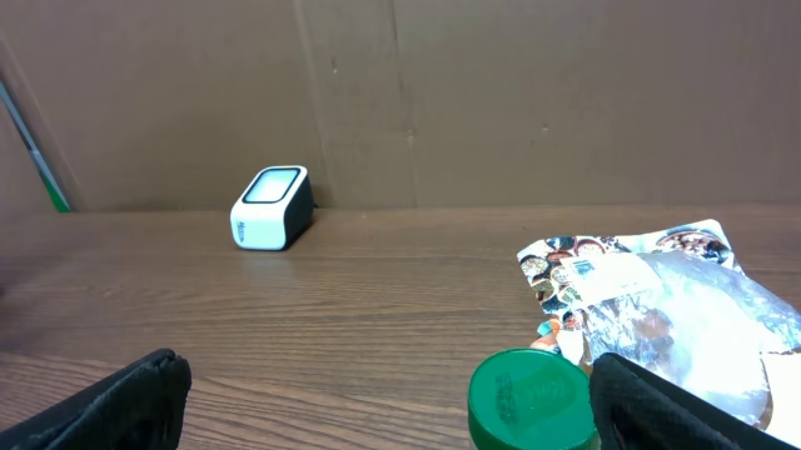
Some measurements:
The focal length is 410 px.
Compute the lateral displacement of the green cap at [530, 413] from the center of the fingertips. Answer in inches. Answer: right: 2.5 inches
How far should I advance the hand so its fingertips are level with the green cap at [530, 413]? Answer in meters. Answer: 0.069 meters
